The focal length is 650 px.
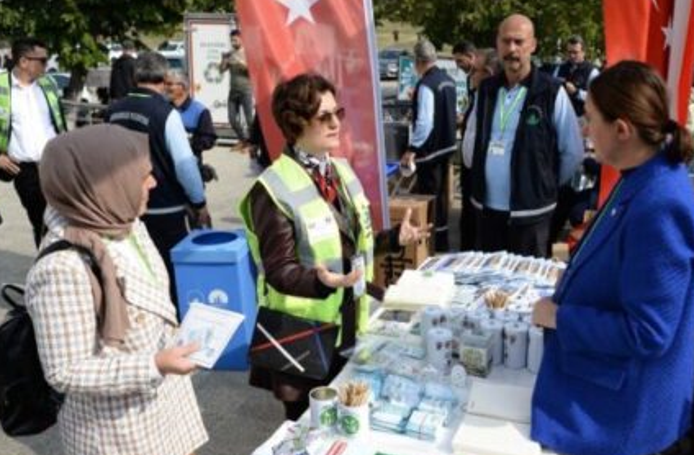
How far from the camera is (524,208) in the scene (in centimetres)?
408

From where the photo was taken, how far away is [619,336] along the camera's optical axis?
5.47ft

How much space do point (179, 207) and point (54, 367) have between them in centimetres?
277

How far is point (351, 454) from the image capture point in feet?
6.16

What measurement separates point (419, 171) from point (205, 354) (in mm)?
4640

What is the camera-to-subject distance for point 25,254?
6.92 metres

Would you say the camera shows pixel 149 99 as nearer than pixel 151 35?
Yes

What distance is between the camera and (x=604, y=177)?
3.46 meters

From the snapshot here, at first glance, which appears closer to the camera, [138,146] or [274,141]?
[138,146]

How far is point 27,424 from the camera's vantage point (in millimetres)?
2108

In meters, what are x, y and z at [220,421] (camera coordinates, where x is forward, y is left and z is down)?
(3.86, 0.74, 1.14)

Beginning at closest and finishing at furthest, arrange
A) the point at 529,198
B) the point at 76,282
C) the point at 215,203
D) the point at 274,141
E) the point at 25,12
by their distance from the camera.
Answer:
the point at 76,282 < the point at 274,141 < the point at 529,198 < the point at 215,203 < the point at 25,12

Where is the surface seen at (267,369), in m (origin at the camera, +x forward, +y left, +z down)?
(2.43, 0.29, 0.53)

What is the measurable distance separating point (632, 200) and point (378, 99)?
1722 mm

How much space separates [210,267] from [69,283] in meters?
2.59

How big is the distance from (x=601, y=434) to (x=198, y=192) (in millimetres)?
3197

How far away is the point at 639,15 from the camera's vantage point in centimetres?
314

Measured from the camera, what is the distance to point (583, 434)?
183 centimetres

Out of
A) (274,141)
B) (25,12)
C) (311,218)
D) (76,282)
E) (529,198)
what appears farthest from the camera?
(25,12)

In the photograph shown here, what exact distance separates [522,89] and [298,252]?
227cm

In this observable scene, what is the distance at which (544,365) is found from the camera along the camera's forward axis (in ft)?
6.43

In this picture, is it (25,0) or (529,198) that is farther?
(25,0)

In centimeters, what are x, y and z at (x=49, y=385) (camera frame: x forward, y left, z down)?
(201, 88, 47)
